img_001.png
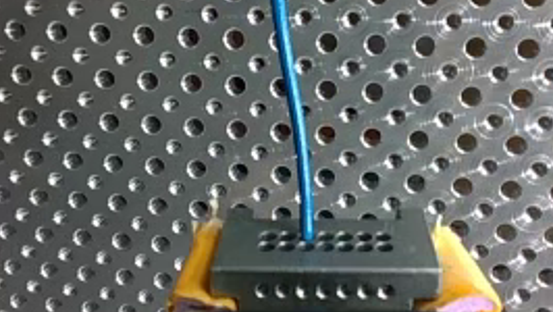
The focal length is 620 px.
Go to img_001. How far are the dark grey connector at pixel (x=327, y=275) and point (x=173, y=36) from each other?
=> 18.6 centimeters
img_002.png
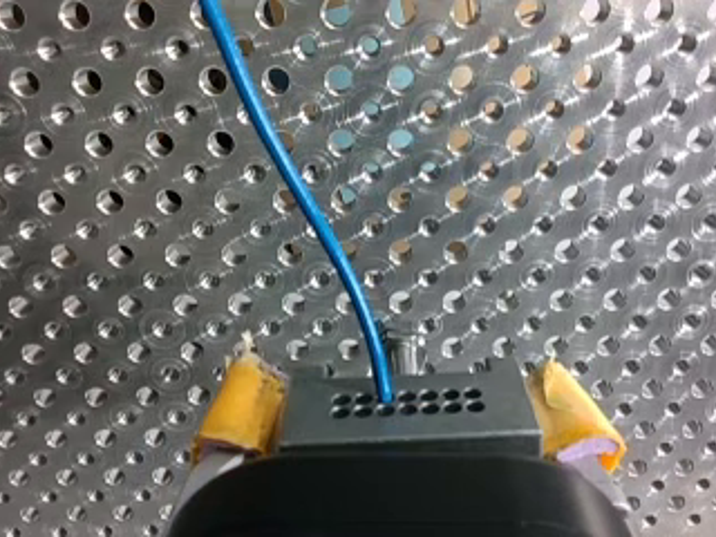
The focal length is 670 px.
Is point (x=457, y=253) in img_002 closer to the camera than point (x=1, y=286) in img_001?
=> yes
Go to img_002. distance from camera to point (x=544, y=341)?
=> 25.7 centimeters
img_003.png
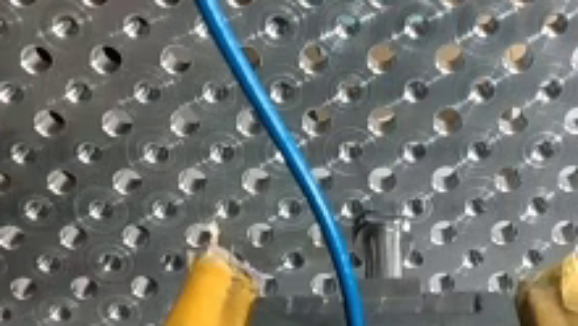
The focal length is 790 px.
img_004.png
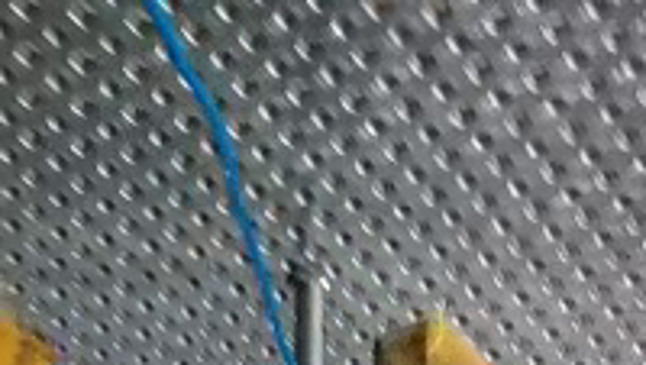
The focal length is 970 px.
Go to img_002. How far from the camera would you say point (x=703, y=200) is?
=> 23.3 centimeters
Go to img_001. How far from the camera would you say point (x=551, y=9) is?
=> 23.7 centimeters
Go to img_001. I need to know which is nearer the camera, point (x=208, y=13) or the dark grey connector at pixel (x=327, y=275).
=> the dark grey connector at pixel (x=327, y=275)
